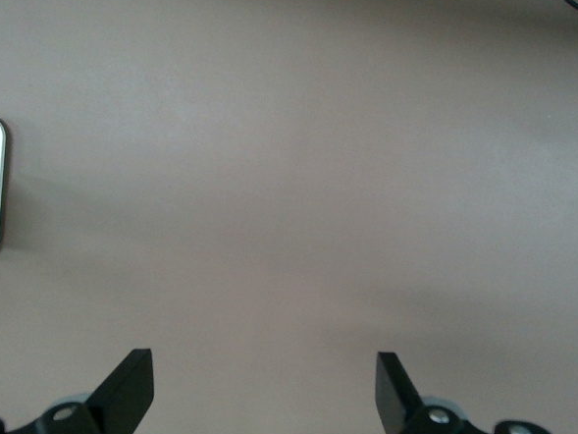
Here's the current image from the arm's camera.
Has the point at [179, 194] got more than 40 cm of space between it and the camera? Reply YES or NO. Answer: YES
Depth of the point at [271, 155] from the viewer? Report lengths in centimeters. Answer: 56.0 cm
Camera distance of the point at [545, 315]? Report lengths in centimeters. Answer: 56.8 cm
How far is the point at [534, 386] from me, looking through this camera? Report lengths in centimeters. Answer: 57.8 cm
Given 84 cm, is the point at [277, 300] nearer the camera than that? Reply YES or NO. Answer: YES
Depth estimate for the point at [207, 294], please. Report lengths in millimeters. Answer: 582 mm
